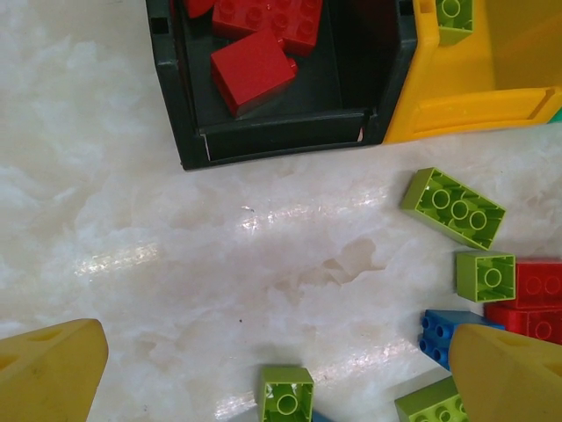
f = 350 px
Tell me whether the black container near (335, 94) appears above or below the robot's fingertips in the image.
above
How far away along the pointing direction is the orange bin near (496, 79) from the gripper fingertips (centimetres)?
20.2 centimetres
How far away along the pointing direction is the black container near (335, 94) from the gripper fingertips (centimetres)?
17.7 centimetres
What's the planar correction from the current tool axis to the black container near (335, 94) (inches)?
1.5 inches right, 1.7 inches up
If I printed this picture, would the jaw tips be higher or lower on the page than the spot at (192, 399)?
higher
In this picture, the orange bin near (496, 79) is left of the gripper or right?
right
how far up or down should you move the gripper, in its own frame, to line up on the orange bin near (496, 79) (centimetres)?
5.0 centimetres up
